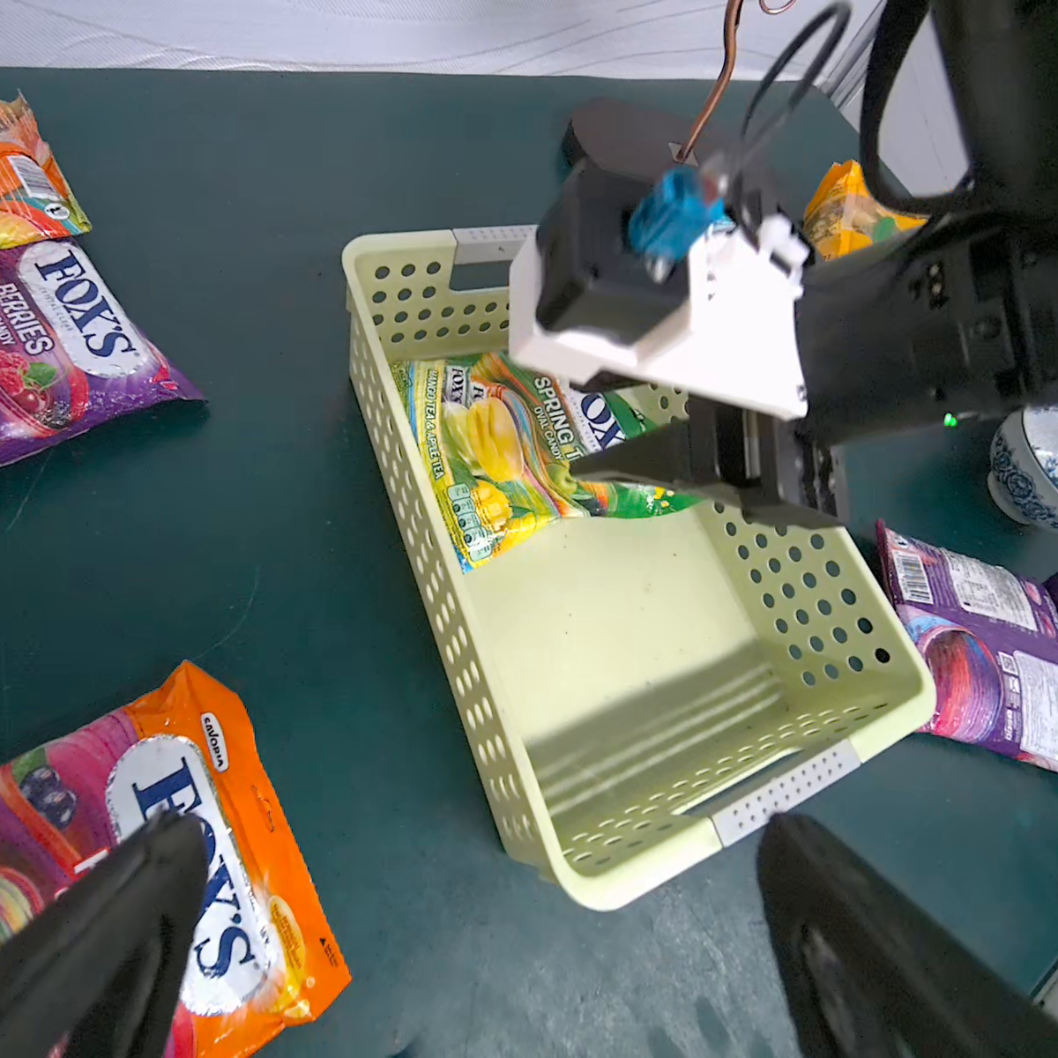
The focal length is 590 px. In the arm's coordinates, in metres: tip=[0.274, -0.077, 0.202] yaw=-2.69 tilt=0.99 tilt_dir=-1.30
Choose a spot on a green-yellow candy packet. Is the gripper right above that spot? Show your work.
Green-yellow candy packet: at (496, 458)
Going straight down, the gripper lands at: (365, 855)
Gap right in the picture ≈ 0.054 m
Gap up in the picture ≈ 0.185 m
Picture right, in the arm's axes = (cos(yaw), sin(yaw)) = (cos(-2.69), sin(-2.69)) = (-0.900, -0.436)
Picture up, in the arm's axes = (-sin(yaw), cos(yaw)) = (0.436, -0.900)
Move = gap right · picture right + gap up · picture up = 0.054 · (-0.900, -0.436) + 0.185 · (0.436, -0.900) = (0.032, -0.190) m
Goal = tip + move = (0.274, -0.077) + (0.032, -0.190) = (0.306, -0.267) m
Length of the move = √(0.032² + (-0.190)²) = 0.193 m
Lined up (within 0.02 m)? 0.193 ≥ 0.02, so no
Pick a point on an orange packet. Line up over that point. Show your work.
Orange packet: at (12, 869)
Going straight down, the gripper lands at: (365, 855)
Gap right in the picture ≈ -0.123 m
Gap up in the picture ≈ -0.004 m
Picture right, in the arm's axes = (cos(yaw), sin(yaw)) = (cos(-2.69), sin(-2.69)) = (-0.900, -0.436)
Picture up, in the arm's axes = (-sin(yaw), cos(yaw)) = (0.436, -0.900)
Move = gap right · picture right + gap up · picture up = -0.123 · (-0.900, -0.436) + (-0.004) · (0.436, -0.900) = (0.109, 0.057) m
Goal = tip + move = (0.274, -0.077) + (0.109, 0.057) = (0.383, -0.020) m
Length of the move = √(0.109² + 0.057²) = 0.123 m
Lined up before moving (within 0.02 m)? 0.123 ≥ 0.02, so no
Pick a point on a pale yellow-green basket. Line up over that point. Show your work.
Pale yellow-green basket: at (634, 860)
Going straight down, the gripper lands at: (365, 855)
Gap right in the picture ≈ 0.085 m
Gap up in the picture ≈ -0.002 m
Picture right, in the arm's axes = (cos(yaw), sin(yaw)) = (cos(-2.69), sin(-2.69)) = (-0.900, -0.436)
Picture up, in the arm's axes = (-sin(yaw), cos(yaw)) = (0.436, -0.900)
Move = gap right · picture right + gap up · picture up = 0.085 · (-0.900, -0.436) + (-0.002) · (0.436, -0.900) = (-0.077, -0.035) m
Goal = tip + move = (0.274, -0.077) + (-0.077, -0.035) = (0.197, -0.112) m
Length of the move = √((-0.077)² + (-0.035)²) = 0.085 m
Lined up before moving (within 0.02 m)? 0.085 ≥ 0.02, so no
